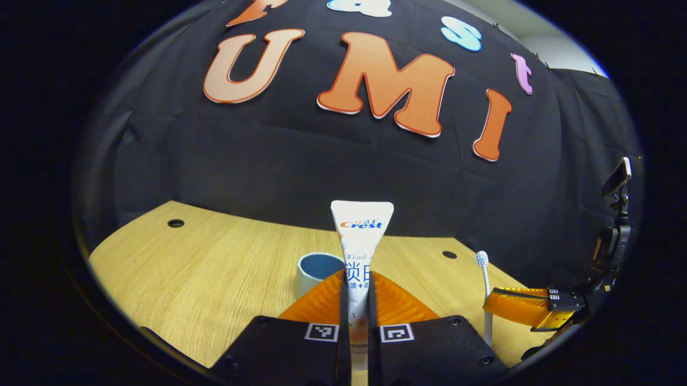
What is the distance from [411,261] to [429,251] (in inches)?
4.73

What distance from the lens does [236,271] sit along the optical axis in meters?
0.319

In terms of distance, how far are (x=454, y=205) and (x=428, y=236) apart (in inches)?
6.71

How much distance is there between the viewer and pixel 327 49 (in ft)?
1.322

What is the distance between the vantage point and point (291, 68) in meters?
0.418

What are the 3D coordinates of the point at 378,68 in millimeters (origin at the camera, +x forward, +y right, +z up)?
(434, 94, 406)

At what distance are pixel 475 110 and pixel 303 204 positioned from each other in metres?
0.696

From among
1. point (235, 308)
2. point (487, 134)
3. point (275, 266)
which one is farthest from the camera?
point (487, 134)

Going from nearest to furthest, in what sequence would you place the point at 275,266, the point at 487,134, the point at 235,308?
the point at 235,308, the point at 275,266, the point at 487,134

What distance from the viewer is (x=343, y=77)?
17.31 inches

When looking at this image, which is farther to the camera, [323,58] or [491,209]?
[491,209]

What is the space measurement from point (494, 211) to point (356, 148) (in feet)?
2.305

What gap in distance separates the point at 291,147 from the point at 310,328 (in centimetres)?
50.7

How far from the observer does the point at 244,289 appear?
0.276 metres

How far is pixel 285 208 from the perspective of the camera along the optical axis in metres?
0.577

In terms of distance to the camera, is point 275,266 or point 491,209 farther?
point 491,209

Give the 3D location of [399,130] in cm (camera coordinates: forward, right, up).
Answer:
(51.2, 16.3, 20.8)

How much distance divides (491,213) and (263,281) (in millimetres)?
898

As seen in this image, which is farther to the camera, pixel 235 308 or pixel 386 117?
pixel 386 117

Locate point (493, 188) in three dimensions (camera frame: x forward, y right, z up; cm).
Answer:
(61.7, 62.3, 2.2)

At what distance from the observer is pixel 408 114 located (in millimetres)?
491

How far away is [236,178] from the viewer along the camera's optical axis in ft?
1.715

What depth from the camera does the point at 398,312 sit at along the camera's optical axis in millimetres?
77
